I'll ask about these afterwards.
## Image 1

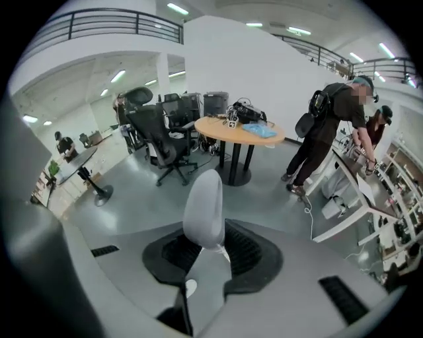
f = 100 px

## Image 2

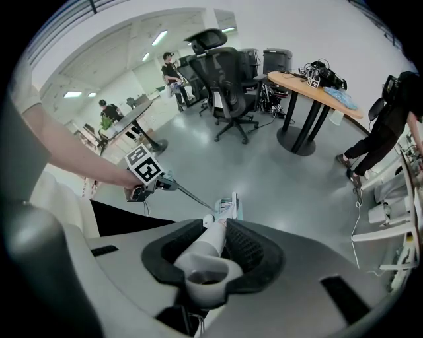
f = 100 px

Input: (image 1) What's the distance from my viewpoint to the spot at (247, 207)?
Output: 1115 millimeters.
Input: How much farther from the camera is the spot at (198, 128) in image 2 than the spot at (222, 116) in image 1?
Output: 434 millimeters.
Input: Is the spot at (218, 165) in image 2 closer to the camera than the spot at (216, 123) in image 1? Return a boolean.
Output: False
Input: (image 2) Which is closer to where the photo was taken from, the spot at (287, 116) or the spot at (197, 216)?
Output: The spot at (197, 216).
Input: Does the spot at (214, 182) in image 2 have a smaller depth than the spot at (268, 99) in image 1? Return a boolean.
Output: True
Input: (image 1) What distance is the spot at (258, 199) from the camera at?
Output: 1192 millimeters.
